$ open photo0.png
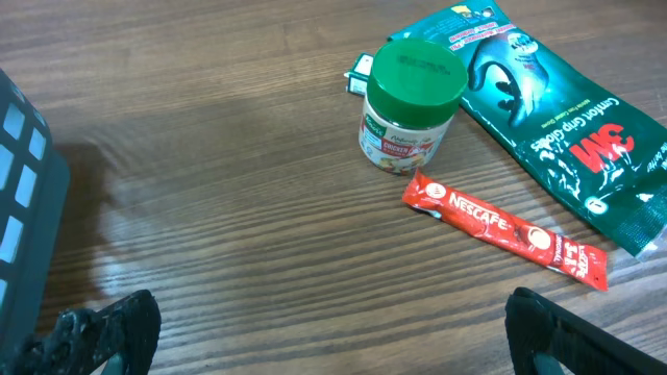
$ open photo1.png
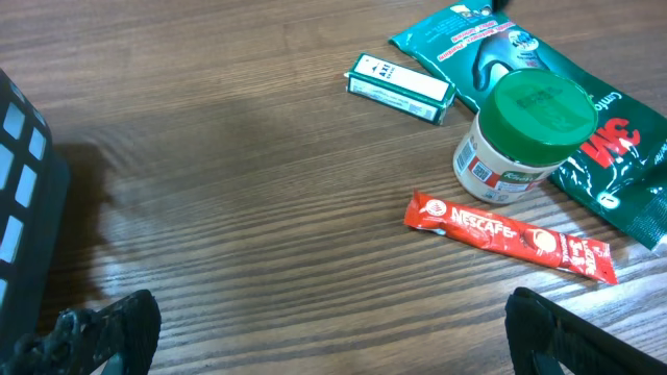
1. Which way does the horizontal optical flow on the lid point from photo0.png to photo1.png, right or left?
right
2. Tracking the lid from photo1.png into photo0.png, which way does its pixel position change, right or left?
left
